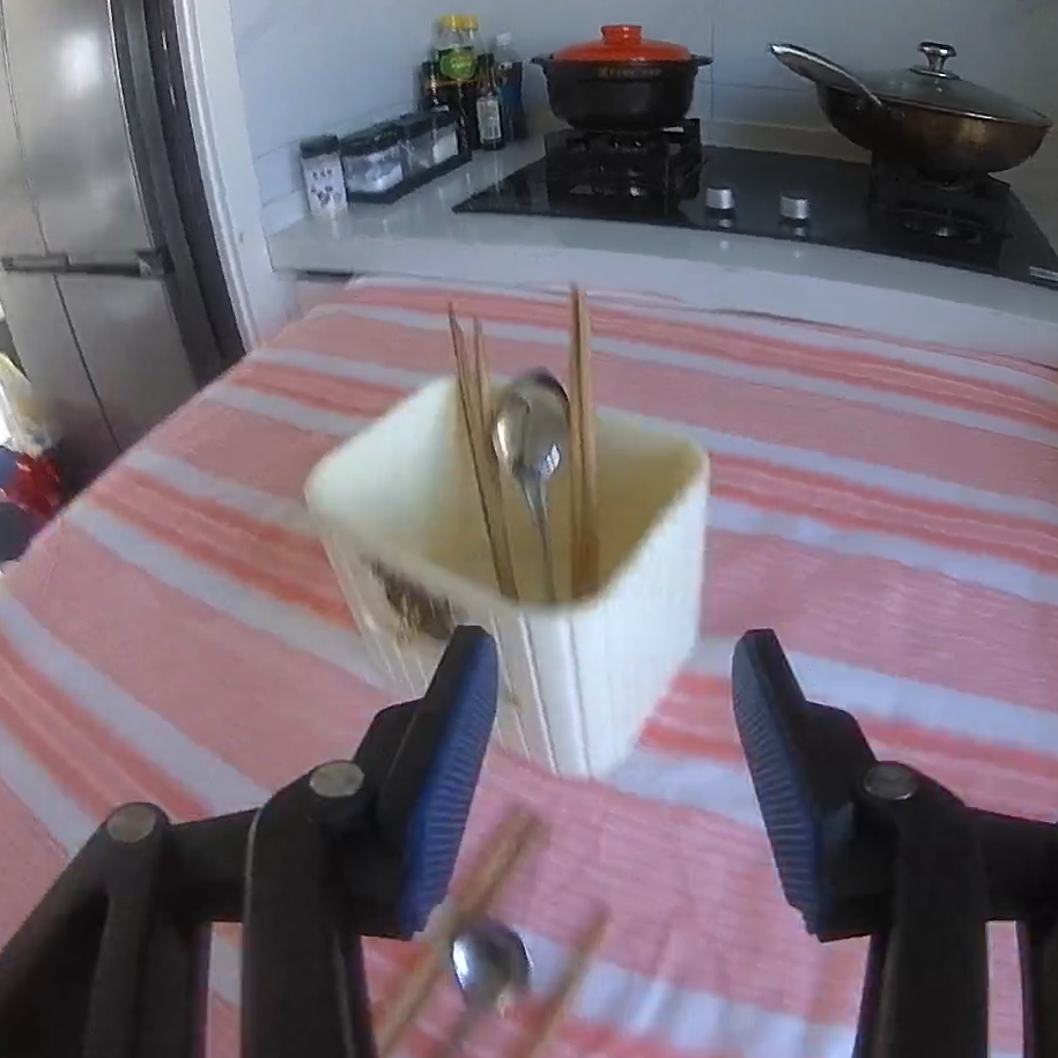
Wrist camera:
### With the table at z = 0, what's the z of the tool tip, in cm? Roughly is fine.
~21 cm

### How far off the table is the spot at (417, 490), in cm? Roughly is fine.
~8 cm

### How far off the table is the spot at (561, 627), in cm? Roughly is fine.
~12 cm

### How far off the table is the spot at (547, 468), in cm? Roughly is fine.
~10 cm

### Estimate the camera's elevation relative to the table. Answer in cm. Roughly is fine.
~31 cm

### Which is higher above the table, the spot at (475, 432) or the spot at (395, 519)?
the spot at (475, 432)

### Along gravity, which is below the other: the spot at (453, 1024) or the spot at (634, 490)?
the spot at (453, 1024)

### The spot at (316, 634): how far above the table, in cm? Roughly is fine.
~0 cm

